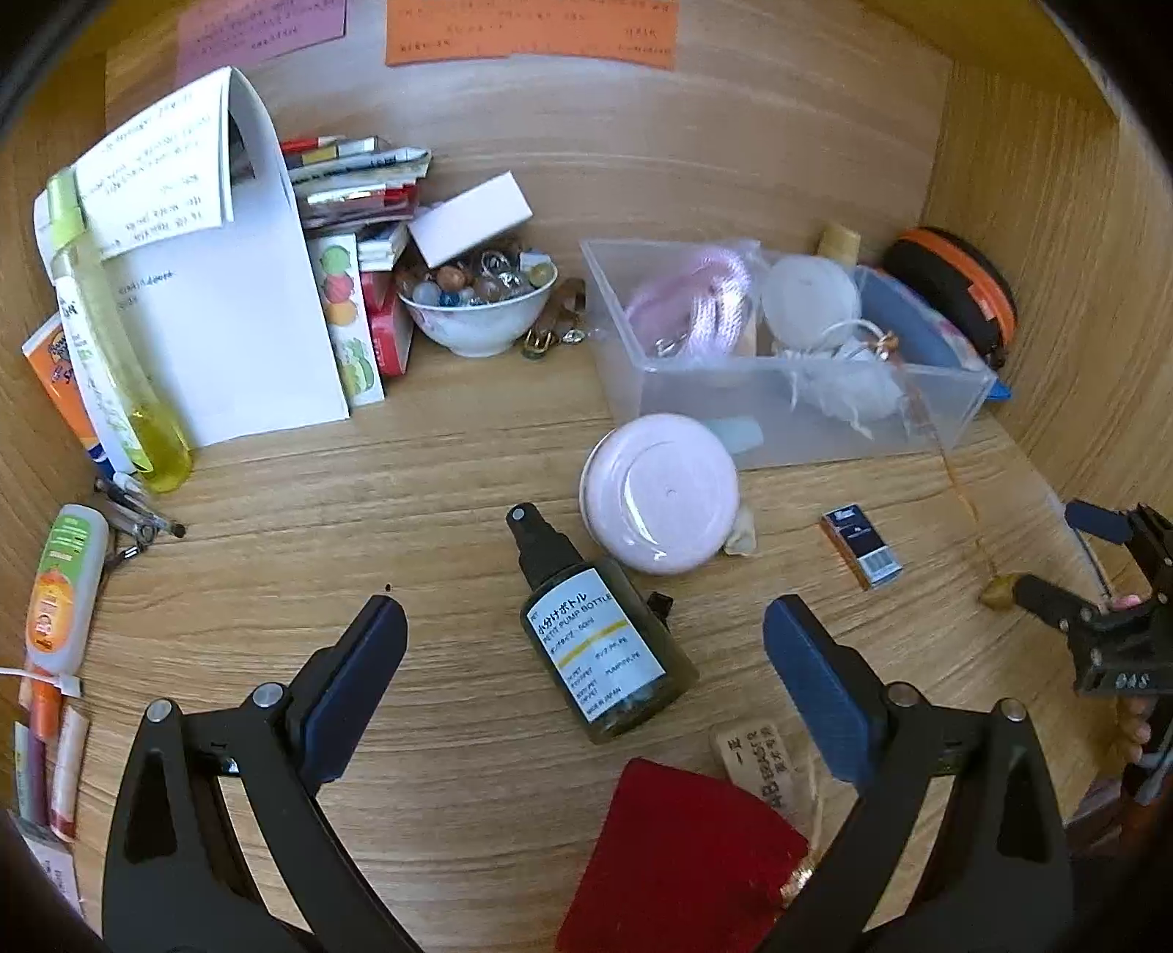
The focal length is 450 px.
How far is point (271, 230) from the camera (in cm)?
15.6
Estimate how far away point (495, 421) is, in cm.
25.2
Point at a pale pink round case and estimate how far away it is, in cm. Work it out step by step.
Pixel: (657, 487)
Edge pixels: (605, 437), (718, 550)
Size in pixels = √((718 - 605)² + (550 - 437)²) = 160 px
True size ≈ 6.1 cm
Distance = focal length · true size / size in pixels = 450 · 6.1 / 160 = 17.2 cm
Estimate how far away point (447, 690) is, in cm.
14.8
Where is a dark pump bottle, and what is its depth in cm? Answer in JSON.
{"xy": [616, 663], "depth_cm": 12.1}
